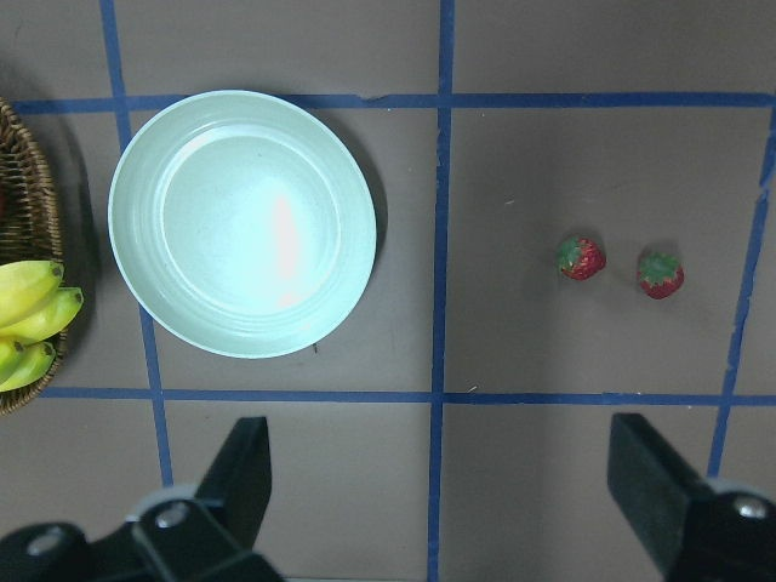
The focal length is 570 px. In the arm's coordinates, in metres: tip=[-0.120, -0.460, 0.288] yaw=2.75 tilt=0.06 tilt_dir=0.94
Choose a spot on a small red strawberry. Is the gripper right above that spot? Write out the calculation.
Small red strawberry: at (580, 260)
Where the gripper would land: (426, 241)
Offset right in the picture ≈ 0.111 m
Offset up in the picture ≈ -0.009 m
Picture right, in the arm's axes = (cos(yaw), sin(yaw)) = (cos(2.75), sin(2.75)) = (-0.924, 0.382)
Picture up, in the arm's axes = (-sin(yaw), cos(yaw)) = (-0.382, -0.924)
Move = offset right × picture right + offset up × picture up = 0.111 × (-0.924, 0.382) + (-0.009) × (-0.382, -0.924) = (-0.099, 0.051) m
Target = tip + move = (-0.120, -0.460) + (-0.099, 0.051) = (-0.219, -0.409) m
Distance to move = √((-0.099)² + 0.051²) = 0.111 m
Lined up (within 0.02 m)? 0.111 ≥ 0.02, so no
